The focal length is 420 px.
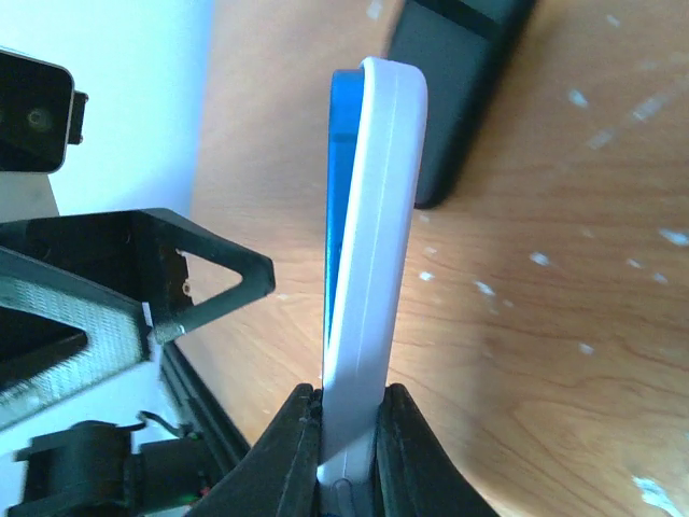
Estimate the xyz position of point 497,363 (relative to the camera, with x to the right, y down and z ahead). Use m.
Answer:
(0.058, 0.041, 0.159)

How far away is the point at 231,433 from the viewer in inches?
15.51

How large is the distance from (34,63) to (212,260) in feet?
0.32

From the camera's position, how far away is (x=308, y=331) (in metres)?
0.28

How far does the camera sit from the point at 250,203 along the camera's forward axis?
0.40 meters

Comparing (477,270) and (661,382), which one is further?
(477,270)

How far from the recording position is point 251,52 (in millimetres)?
432

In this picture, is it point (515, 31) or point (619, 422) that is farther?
point (515, 31)

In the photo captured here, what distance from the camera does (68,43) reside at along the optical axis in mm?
574

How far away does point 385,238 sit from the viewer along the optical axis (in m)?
0.07

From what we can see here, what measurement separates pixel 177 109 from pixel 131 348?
0.64 m

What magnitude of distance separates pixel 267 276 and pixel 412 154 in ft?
0.40

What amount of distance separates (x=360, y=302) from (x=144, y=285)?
6.51 inches

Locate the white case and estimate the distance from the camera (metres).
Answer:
(371,248), 0.074 metres

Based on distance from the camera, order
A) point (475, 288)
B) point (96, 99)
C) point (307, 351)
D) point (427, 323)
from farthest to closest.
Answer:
point (96, 99) > point (307, 351) > point (427, 323) > point (475, 288)

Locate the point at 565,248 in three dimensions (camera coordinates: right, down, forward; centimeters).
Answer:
(7.5, -0.3, 14.1)

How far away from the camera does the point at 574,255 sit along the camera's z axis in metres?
0.14

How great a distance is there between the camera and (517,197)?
158 mm
